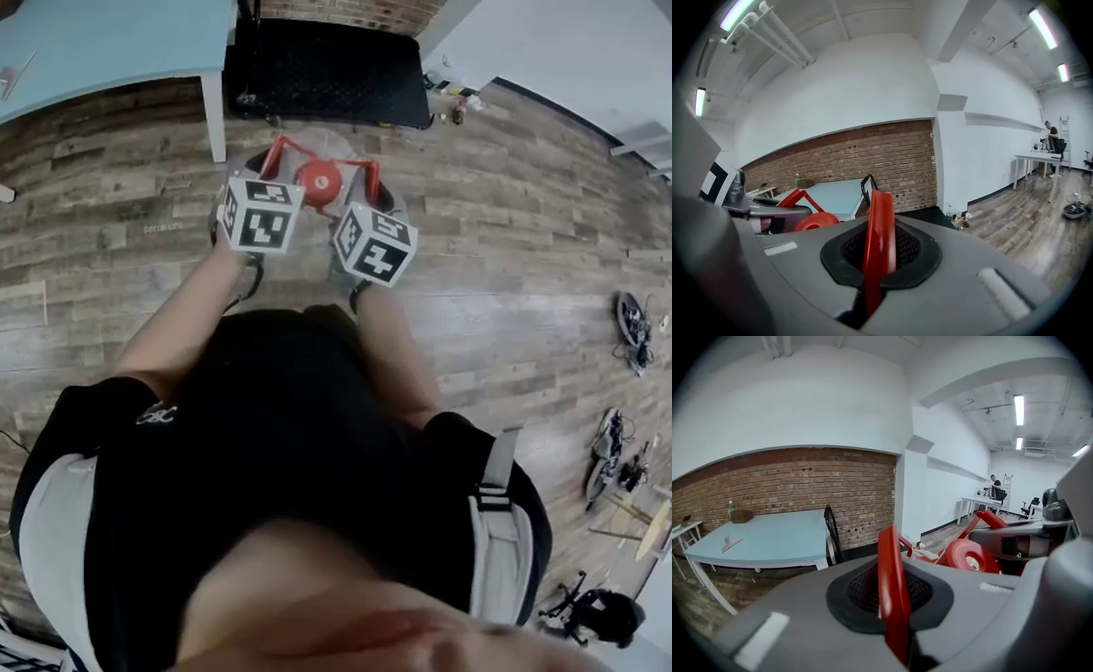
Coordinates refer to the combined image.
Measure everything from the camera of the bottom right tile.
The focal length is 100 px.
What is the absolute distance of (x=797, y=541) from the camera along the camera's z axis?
1.431 feet

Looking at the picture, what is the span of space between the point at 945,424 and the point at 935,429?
407 mm

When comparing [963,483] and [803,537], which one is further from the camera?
[963,483]

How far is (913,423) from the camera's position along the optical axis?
948 millimetres

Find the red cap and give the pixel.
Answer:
[968, 556]

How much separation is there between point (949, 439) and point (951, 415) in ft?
2.17

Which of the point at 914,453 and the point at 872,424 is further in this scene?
the point at 914,453

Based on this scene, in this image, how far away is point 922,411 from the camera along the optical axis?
0.98 meters

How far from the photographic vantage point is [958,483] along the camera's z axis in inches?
86.96

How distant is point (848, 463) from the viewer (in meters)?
1.04

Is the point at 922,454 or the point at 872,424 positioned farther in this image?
the point at 922,454

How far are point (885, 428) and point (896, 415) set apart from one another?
275mm

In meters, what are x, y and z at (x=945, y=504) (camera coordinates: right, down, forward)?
(1.392, 0.017, 2.066)

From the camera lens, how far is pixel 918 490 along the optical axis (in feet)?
4.37

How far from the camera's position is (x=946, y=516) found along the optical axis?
2.18 meters

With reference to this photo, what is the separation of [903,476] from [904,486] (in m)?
0.12

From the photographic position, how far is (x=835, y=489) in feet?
3.40

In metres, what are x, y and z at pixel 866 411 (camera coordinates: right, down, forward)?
(-0.172, -0.962, 0.873)
